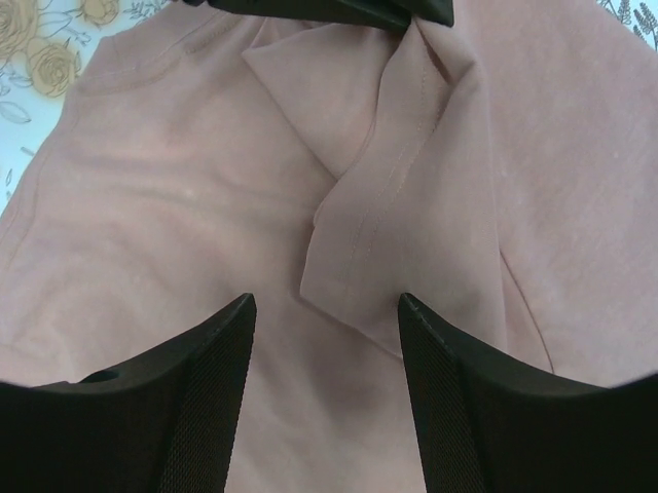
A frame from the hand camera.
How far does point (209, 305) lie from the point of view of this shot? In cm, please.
18.9
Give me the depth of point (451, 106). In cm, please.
15.6
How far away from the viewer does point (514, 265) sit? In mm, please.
169
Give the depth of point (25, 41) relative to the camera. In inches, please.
8.0
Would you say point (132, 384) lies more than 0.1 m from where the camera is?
No.
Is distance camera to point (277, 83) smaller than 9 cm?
No.
